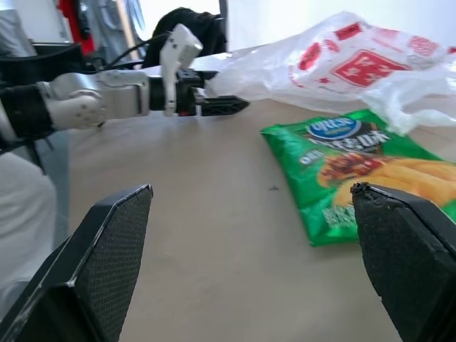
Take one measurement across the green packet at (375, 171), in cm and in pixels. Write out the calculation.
Physical size ~ 13.1 cm
Opposite edges: (290, 187), (440, 159)
Size in pixels = sqrt((440 - 290)**2 + (187 - 159)**2) = 153 px
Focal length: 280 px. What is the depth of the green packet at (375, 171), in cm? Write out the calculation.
Depth = focal length * physical size / size in pixels = 280 * 13.1 / 153 = 24.0 cm
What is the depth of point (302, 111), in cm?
39.7
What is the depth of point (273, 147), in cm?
30.5
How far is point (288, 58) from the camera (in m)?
0.444
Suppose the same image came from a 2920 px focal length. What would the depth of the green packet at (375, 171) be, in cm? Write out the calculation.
Depth = focal length * physical size / size in pixels = 2920 * 13.1 / 153 = 250.0 cm
